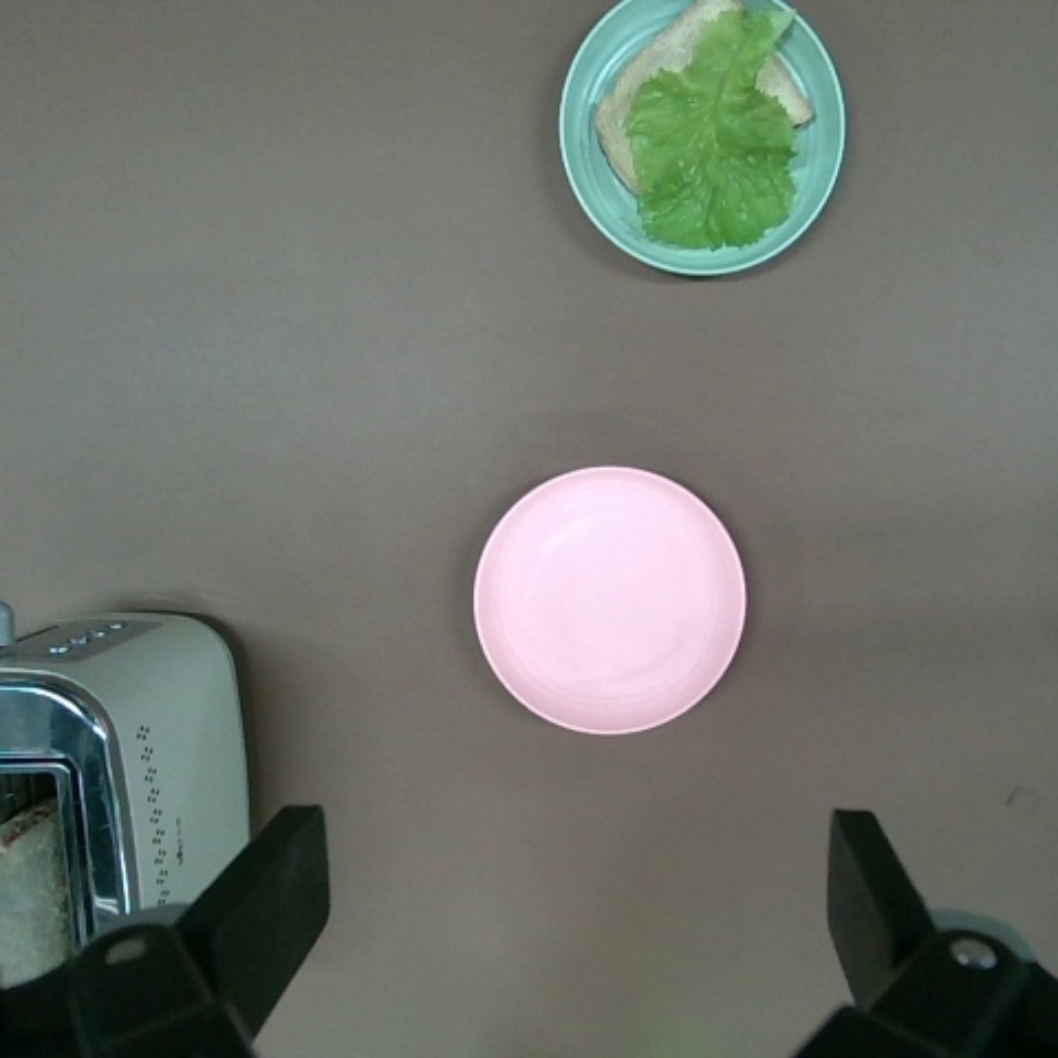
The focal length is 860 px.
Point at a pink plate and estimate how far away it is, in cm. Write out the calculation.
Position in the image: (611, 585)
Endpoints: (474, 600), (743, 600)
Size in pixels = 743 - 474 = 269 px
Physical size: about 19.9 cm
Depth = focal length * physical size / size in pixels = 860 * 19.9 / 269 = 63.6 cm
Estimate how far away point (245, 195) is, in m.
0.606
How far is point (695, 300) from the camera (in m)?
0.627
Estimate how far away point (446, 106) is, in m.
0.603
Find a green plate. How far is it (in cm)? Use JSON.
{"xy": [620, 34], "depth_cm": 58.5}
